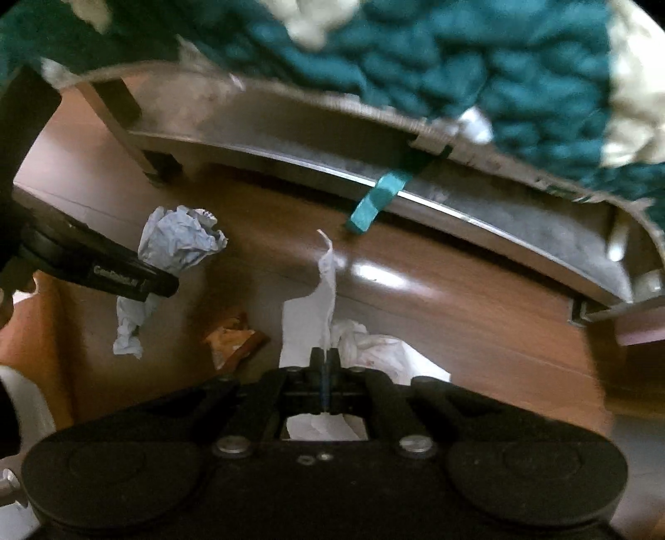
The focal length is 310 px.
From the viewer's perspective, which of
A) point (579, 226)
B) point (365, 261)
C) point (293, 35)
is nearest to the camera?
point (293, 35)

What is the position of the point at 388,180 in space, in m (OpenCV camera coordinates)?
(0.043, -0.073, 0.207)

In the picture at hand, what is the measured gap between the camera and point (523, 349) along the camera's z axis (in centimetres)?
28.9

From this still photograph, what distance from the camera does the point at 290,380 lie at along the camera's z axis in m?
0.100

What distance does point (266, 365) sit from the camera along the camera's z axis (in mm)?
280

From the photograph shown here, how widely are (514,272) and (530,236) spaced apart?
4.67 inches

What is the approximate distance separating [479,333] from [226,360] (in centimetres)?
24.7

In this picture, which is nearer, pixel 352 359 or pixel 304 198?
pixel 352 359

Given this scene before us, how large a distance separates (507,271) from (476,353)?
10.0 centimetres

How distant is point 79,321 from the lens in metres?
0.280

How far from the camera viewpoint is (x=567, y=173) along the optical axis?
113 millimetres

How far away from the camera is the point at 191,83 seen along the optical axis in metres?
0.229

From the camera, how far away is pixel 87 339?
0.904ft

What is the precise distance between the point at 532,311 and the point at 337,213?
0.813 feet

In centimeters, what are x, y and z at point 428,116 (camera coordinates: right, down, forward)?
(4.4, -7.4, 11.7)

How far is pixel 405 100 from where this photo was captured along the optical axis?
112 mm

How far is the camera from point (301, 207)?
317mm

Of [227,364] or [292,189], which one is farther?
[292,189]

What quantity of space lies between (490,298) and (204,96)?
1.138 ft

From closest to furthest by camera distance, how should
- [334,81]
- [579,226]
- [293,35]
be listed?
1. [293,35]
2. [334,81]
3. [579,226]

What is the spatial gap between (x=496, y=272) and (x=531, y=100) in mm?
256

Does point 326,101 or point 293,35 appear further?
point 326,101

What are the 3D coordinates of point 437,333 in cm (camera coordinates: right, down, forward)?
(10.9, 4.8, 29.2)
